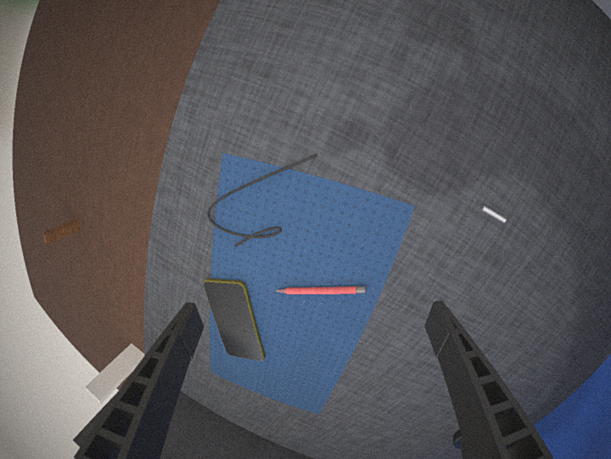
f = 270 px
State the lateral offset of the phone with respect to the gripper tips. (Unit: cm) Left: 11.3 centimetres
Along the gripper's pointing direction, would the pen lie beyond a 30 centimetres advance? (yes/no) No
What planar move lines the claw up with the spot at (189, 127), no forward motion? (Unit: cm) Left: 15.6 centimetres, up: 5.6 centimetres
Compared with the jaws, is the spot at (390, 14) on the left or the right? Right
6 centimetres forward along the gripper axis — would that still leave it short of the driver bit? (yes/no) Yes
Give me the range from the camera to the phone. (Unit: cm) 37.3 centimetres
